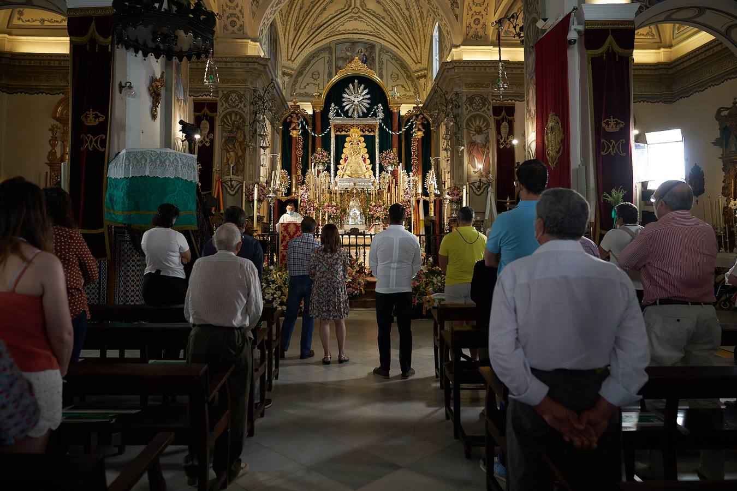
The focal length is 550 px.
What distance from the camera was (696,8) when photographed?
29.0 feet

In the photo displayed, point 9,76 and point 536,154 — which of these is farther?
point 9,76

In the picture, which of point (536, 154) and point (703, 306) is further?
point (536, 154)

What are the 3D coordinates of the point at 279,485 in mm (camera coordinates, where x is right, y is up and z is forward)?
(-538, -1458, 3307)

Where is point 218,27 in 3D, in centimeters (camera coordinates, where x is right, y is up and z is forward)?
(-408, 595, 1484)

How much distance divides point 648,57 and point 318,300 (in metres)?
13.5

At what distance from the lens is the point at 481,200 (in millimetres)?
15102

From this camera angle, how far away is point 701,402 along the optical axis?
3.52 meters

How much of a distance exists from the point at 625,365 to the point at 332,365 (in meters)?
4.67

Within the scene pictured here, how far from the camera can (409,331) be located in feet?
19.3

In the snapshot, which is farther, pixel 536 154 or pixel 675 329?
pixel 536 154

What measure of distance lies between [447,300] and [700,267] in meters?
3.01

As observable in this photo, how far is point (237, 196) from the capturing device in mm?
14648

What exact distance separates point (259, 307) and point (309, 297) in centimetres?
323

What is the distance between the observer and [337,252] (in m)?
6.47

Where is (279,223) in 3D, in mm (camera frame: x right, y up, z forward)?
(-1927, 465, 11773)

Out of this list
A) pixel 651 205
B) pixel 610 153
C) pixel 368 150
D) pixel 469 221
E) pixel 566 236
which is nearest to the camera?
pixel 566 236

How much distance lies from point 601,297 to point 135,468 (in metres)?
1.84

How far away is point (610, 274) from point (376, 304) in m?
4.07

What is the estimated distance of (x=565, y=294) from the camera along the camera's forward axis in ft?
6.74

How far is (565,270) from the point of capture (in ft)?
6.77

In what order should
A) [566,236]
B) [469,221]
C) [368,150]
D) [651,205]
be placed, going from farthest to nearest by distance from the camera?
[368,150] > [651,205] > [469,221] > [566,236]

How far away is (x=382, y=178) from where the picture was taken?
783 inches
